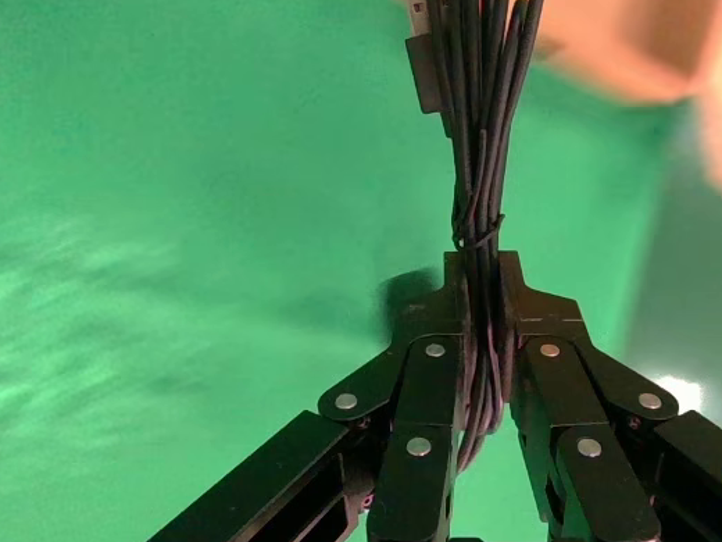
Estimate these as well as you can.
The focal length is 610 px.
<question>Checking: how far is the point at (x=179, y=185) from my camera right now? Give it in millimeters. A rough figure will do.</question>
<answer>299</answer>
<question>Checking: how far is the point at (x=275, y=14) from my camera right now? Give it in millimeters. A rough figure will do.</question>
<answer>296</answer>
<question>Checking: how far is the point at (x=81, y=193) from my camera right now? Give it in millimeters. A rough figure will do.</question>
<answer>290</answer>
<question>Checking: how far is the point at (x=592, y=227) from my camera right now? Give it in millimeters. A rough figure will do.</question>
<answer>358</answer>
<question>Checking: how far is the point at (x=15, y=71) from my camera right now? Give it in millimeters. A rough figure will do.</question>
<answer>277</answer>
